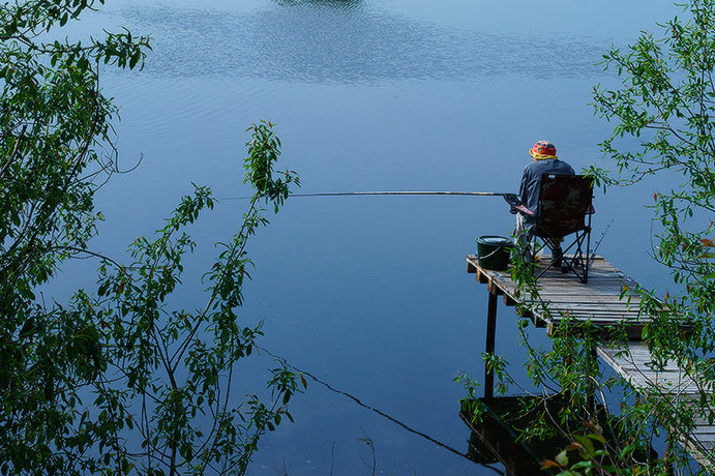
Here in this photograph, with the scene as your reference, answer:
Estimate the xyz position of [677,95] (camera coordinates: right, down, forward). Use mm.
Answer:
(1964, -874, 7283)

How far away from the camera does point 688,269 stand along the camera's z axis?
22.2 feet

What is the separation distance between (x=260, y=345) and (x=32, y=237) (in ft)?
16.7

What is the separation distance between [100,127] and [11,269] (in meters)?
0.86

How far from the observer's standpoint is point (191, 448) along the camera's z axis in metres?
6.84

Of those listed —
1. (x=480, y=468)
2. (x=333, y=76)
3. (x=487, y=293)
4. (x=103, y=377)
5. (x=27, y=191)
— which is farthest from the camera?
(x=333, y=76)

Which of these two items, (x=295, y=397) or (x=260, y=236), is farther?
(x=260, y=236)

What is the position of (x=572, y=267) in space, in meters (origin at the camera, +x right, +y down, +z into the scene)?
(1.96, 0.27, 10.89)

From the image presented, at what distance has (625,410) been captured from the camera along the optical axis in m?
6.58

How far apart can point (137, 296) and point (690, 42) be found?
3.69 metres

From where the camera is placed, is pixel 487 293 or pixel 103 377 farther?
pixel 487 293

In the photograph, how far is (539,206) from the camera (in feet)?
33.4

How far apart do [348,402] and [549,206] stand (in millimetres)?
2394

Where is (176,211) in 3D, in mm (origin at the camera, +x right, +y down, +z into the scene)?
(-1072, -157, 7039)

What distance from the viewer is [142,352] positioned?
6557 mm

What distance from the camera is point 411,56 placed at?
20.9m

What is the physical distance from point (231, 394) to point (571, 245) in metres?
3.46

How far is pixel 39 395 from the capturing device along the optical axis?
19.6ft

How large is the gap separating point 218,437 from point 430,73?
45.3ft

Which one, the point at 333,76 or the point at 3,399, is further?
the point at 333,76

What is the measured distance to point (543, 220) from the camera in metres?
10.3

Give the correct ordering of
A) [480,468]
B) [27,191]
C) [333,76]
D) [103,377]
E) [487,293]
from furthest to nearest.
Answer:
[333,76]
[487,293]
[480,468]
[103,377]
[27,191]

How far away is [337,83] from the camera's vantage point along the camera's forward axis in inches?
749
